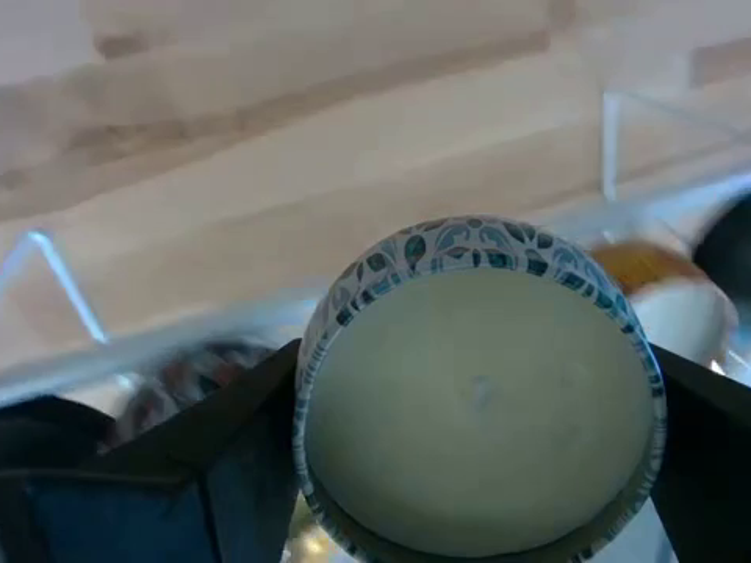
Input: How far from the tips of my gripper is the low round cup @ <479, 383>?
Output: around 16 mm
